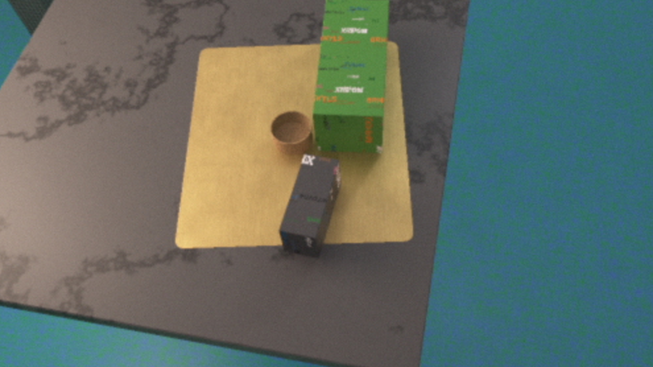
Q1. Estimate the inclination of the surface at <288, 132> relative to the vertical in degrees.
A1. 89

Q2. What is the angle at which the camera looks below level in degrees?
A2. 57

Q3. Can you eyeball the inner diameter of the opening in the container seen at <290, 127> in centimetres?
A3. 6.0

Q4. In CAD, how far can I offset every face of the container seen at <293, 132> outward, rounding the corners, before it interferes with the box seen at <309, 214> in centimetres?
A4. 4.6

